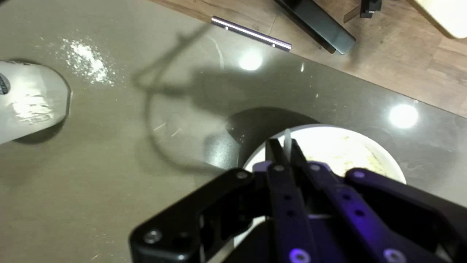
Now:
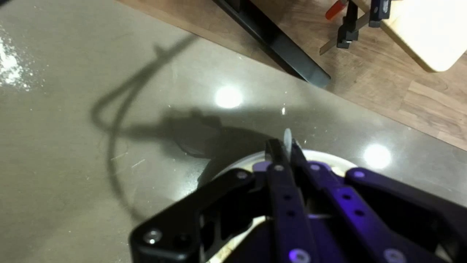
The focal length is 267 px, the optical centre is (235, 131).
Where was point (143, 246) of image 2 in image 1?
on the gripper
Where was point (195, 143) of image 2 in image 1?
[240, 121]
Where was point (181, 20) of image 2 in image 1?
out of view
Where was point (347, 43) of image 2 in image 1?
[370, 13]
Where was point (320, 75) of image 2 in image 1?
[345, 38]
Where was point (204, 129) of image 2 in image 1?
[246, 109]
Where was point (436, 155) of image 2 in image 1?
[439, 122]
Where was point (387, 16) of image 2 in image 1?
out of view
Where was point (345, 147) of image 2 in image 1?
[361, 119]
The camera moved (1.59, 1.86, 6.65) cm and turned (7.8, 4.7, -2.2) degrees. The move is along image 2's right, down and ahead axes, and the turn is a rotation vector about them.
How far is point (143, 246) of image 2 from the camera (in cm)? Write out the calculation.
Same point in image 1: it moves with the camera, so can't triangulate
Depth by eye ≈ 8.0 cm
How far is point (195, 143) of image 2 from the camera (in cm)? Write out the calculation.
Same point in image 1: (240, 121)
Lens distortion: small
Without the rotation = (240, 121) rotated by (-7.8, -4.7, 2.2) degrees = (218, 157)
Parallax in x = 218 − 195 = 23 px
Pixels from centre = 218 − 235 = -17 px
Depth = (focal length × move right − pixels from centre × move ahead) / parallax = (267 × 1.59 − (-17) × 6.65) / 23 = (424.53 − (-113.05)) / 23 = 537.58 / 23 = 23.4 cm
